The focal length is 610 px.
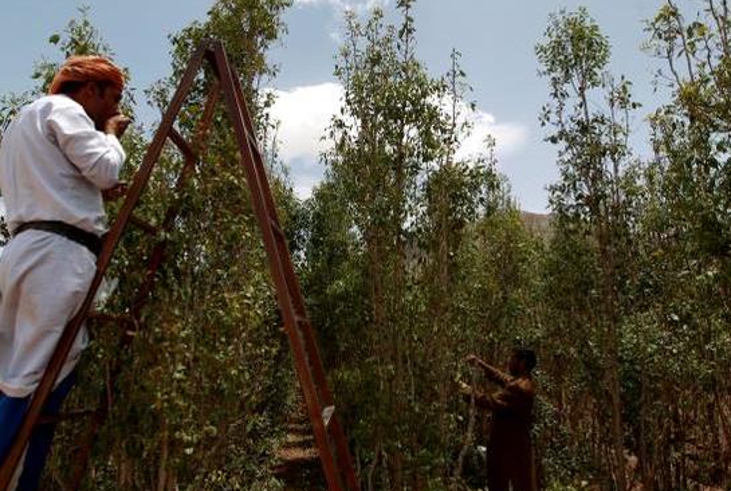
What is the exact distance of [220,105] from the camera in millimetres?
3933

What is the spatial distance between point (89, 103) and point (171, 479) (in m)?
2.07

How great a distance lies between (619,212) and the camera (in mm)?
7573

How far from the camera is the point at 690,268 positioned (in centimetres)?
630

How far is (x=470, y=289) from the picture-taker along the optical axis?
22.7 feet

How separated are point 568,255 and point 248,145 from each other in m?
6.40

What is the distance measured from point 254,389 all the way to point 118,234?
2636mm

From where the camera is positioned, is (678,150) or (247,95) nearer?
(678,150)

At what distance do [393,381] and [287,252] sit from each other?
11.8ft

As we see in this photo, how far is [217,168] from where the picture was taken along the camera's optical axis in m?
3.08

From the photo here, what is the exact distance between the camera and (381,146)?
6395 millimetres

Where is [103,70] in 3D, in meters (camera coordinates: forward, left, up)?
(2.68, 1.15, 0.77)

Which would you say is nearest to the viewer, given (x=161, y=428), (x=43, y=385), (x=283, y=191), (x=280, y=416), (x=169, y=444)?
(x=43, y=385)

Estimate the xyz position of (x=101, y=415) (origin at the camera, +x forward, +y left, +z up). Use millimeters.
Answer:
(2774, 1204, -773)

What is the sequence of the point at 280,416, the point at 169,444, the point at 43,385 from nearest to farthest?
the point at 43,385 → the point at 169,444 → the point at 280,416

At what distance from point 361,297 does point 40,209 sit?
5.06 meters

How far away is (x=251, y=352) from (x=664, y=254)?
180 inches

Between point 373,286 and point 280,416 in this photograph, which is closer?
point 373,286

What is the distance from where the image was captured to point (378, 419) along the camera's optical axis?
6046 millimetres

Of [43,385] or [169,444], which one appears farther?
[169,444]

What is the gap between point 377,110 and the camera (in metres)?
6.45

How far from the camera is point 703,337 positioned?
730cm

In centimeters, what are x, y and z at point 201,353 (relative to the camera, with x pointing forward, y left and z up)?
(309, 83, -55)
